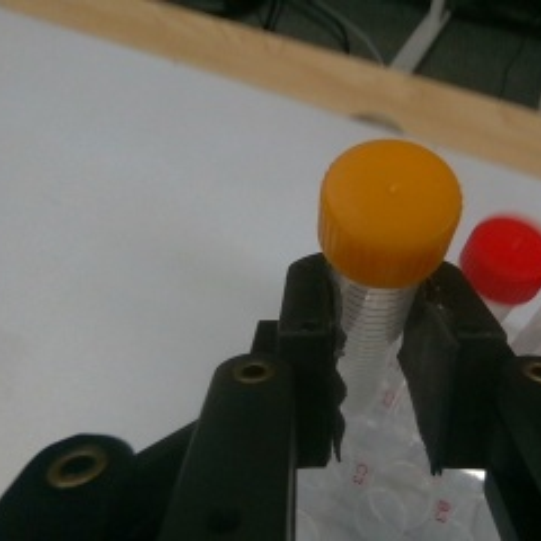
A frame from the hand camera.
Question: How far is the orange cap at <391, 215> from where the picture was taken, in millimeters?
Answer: 55 millimeters.

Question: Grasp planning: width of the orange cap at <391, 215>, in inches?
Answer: 0.6 inches.

